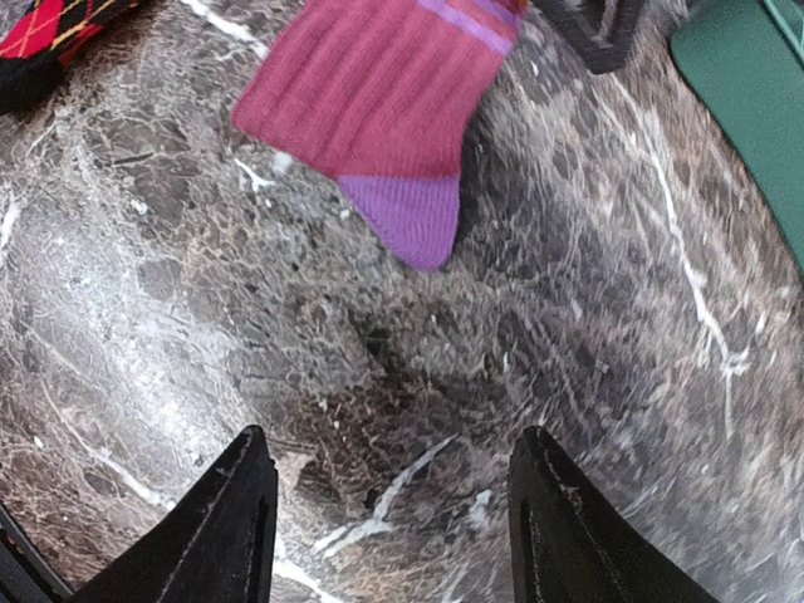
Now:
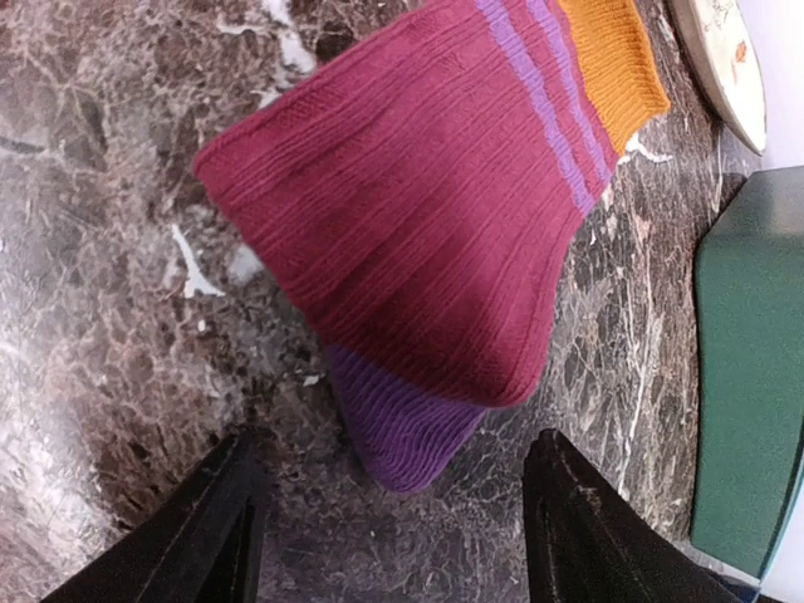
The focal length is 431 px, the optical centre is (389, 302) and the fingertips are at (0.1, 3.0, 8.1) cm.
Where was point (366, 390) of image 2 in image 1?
[367, 195]
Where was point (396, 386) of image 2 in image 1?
[382, 184]
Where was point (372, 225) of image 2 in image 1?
[328, 106]
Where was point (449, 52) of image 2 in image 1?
[341, 5]
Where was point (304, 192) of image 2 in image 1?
[285, 106]
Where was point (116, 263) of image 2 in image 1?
[211, 189]
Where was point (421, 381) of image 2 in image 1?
[394, 173]
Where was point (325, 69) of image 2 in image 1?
[271, 48]
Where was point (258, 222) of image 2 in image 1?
[270, 130]
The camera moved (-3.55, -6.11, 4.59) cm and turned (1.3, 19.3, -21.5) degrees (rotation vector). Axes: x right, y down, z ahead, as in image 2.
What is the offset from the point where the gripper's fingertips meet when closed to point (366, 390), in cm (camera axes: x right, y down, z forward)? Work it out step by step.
In image 1: (367, 195)
Lens distortion: small
With the camera's turn undone = (367, 195) rotated by (-1.3, -19.3, 21.5) degrees = (260, 170)
Disparity in y = 170 - 390 = -220 px
Pixels from centre = 170 - 302 = -132 px
Depth = (focal length * move down - pixels from centre * move ahead) / disparity = (431 * (-6.11) - (-132) * 4.59) / (-220) = (-2633.41 - (-605.88)) / (-220) = -2027.53 / (-220) = 9.2 cm
Right of the camera = (x - centre x) * depth / focal length = (366 - 389) * 9.2 / 431 = -0.5 cm
Down from the camera = (y - centre y) * depth / focal length = (390 - 302) * 9.2 / 431 = 1.9 cm
From the fingertips = (right, down, depth) - fingertips = (-0.5, 1.9, 9.2) - (0.1, 3.0, 8.1) = (-0.6, -1.1, 1.1) cm
Between the fingers? no
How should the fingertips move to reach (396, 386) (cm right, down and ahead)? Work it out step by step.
In image 1: (382, 184)
Lens distortion: small
With the camera's turn undone = (382, 184) rotated by (-1.3, -19.3, 21.5) degrees = (280, 167)
Disparity in y = 167 - 386 = -219 px
Pixels from centre = 167 - 302 = -135 px
Depth = (focal length * move down - pixels from centre * move ahead) / disparity = (431 * (-6.11) - (-135) * 4.59) / (-219) = (-2633.41 - (-619.65)) / (-219) = -2013.76 / (-219) = 9.2 cm
Right of the camera = (x - centre x) * depth / focal length = (396 - 389) * 9.2 / 431 = 0.1 cm
Down from the camera = (y - centre y) * depth / focal length = (386 - 302) * 9.2 / 431 = 1.8 cm
From the fingertips = (right, down, depth) - fingertips = (0.1, 1.8, 9.2) - (0.1, 3.0, 8.1) = (0.0, -1.2, 1.1) cm
Between the fingers? no
